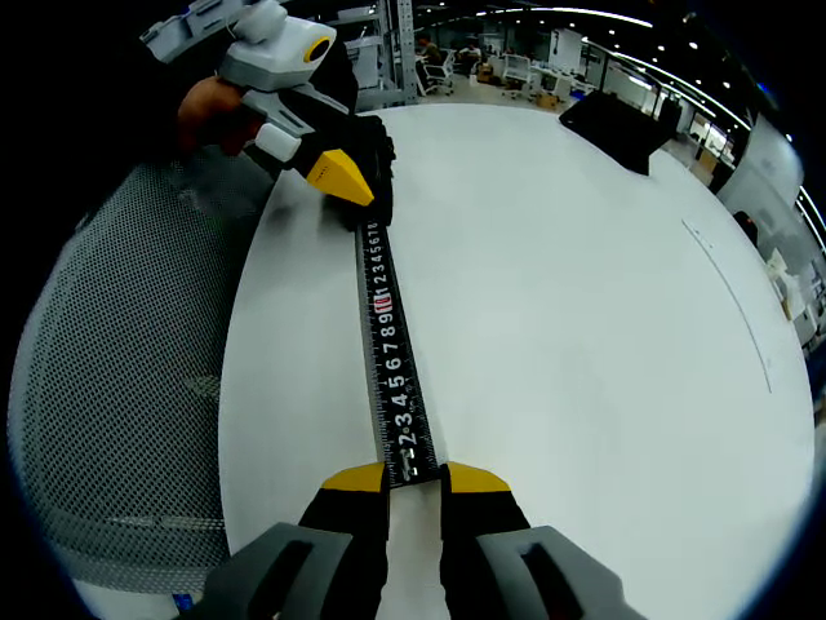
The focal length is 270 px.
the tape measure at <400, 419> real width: 2.4 cm.
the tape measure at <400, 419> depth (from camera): 11.7 cm.
